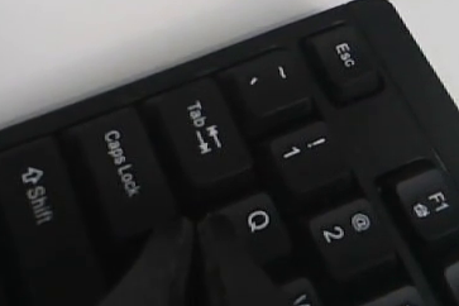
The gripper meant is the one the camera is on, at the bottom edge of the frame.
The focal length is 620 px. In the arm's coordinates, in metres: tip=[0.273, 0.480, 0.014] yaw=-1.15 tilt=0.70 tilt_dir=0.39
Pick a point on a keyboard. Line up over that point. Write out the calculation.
Keyboard: pixel (318, 133)
Spot straight below the gripper: (187, 303)
Offset right in the image ≈ 0.027 m
Offset up in the image ≈ 0.035 m
Image right, in the arm's axes = (cos(yaw), sin(yaw)) = (cos(-1.15), sin(-1.15)) = (0.408, -0.913)
Image up, in the arm's axes = (-sin(yaw), cos(yaw)) = (0.913, 0.408)
Move = offset right × image right + offset up × image up = 0.027 × (0.408, -0.913) + 0.035 × (0.913, 0.408) = (0.043, -0.010) m
Target = tip + move = (0.273, 0.480) + (0.043, -0.010) = (0.316, 0.470) m
Distance to move = √(0.043² + (-0.010)²) = 0.044 m
Already lined up (within 0.02 m)? 0.044 ≥ 0.02, so no
